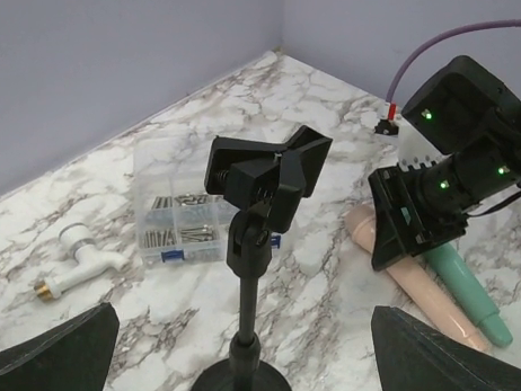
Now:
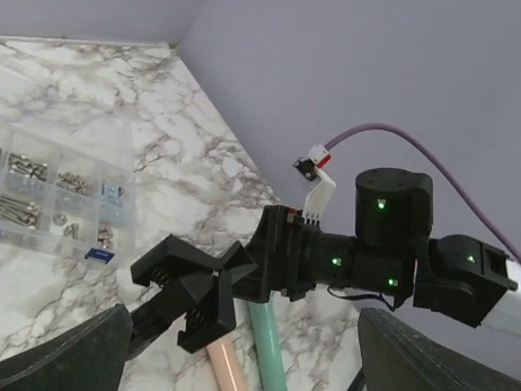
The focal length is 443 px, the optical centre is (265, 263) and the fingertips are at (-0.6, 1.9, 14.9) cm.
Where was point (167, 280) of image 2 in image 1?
[224, 173]
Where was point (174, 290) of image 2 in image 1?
[234, 178]
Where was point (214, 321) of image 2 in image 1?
[276, 188]
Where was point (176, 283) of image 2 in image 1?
[232, 171]
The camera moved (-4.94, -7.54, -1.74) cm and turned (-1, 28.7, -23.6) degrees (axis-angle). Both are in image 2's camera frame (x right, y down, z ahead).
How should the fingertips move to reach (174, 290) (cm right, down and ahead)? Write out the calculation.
Match in image 1: (234, 178)
Lens distortion: small
Without the rotation = (234, 178) rotated by (1, -28.7, 23.6) degrees = (37, 99)
Shift in y = 99 - 290 = -191 px
Pixels from centre = 99 - 263 = -164 px
Depth = (focal length * move down - pixels from centre * move ahead) / shift = (443 * (-7.54) - (-164) * (-1.74)) / (-191) = (-3340.22 - 285.36) / (-191) = -3625.58 / (-191) = 19.0 cm
Right of the camera = (x - centre x) * depth / focal length = (174 - 265) * 19.0 / 443 = -3.9 cm
Down from the camera = (y - centre y) * depth / focal length = (290 - 263) * 19.0 / 443 = 1.2 cm
Offset = (right, down, depth) - fingertips = (-3.9, 1.2, 19.0) - (-0.6, 1.9, 14.9) = (-3.3, -0.7, 4.1) cm
Would closing now pinch that exact spot? no
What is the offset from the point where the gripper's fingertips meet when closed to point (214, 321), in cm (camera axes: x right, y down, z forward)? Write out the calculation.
Match in image 1: (276, 188)
Lens distortion: small
Without the rotation = (276, 188) rotated by (1, -28.7, 23.6) degrees = (80, 135)
Shift in y = 135 - 321 = -186 px
Pixels from centre = 135 - 263 = -128 px
Depth = (focal length * move down - pixels from centre * move ahead) / shift = (443 * (-7.54) - (-128) * (-1.74)) / (-186) = (-3340.22 - 222.72) / (-186) = -3562.94 / (-186) = 19.2 cm
Right of the camera = (x - centre x) * depth / focal length = (214 - 265) * 19.2 / 443 = -2.2 cm
Down from the camera = (y - centre y) * depth / focal length = (321 - 263) * 19.2 / 443 = 2.5 cm
Offset = (right, down, depth) - fingertips = (-2.2, 2.5, 19.2) - (-0.6, 1.9, 14.9) = (-1.6, 0.6, 4.3) cm
Would closing now pinch that exact spot? no
